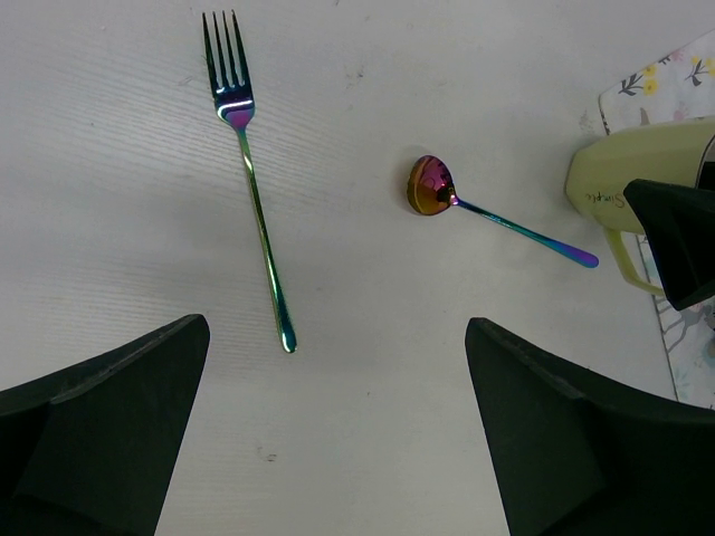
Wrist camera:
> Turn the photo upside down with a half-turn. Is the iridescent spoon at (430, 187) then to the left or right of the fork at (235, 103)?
left
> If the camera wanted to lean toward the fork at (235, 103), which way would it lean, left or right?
left
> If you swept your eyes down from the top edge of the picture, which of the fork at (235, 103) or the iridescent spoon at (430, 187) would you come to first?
the fork
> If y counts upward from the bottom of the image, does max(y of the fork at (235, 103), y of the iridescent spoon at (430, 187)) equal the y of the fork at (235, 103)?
yes
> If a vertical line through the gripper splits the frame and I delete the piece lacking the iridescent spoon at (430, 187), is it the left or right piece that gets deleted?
left
